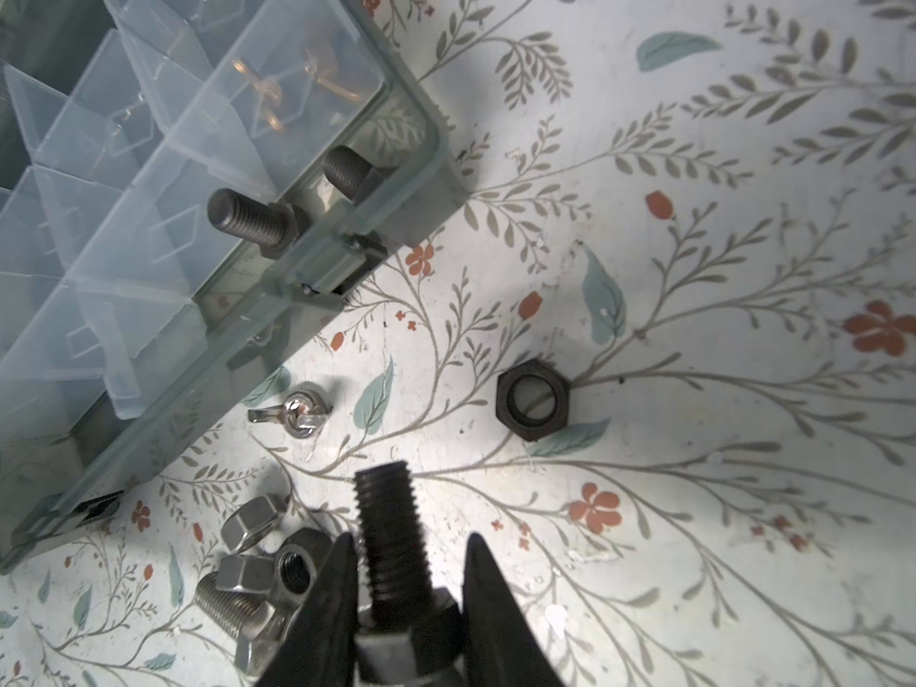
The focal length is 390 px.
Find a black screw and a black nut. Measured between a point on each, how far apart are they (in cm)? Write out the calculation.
Black screw: at (392, 540), depth ~ 8.6 cm
Black nut: at (529, 427), depth ~ 12.8 cm
Offset across the image ~ 4.6 cm
Depth offset = 12.8 - 8.6 = 4.2 cm
Distance = sqrt(offset across the image**2 + depth offset**2) = sqrt(4.6**2 + 4.2**2) = 6.2 cm
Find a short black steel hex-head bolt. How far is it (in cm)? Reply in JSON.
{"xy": [273, 225], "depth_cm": 16.7}
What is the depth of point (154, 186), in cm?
14.4
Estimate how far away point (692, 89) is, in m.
0.124
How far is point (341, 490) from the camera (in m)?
0.172
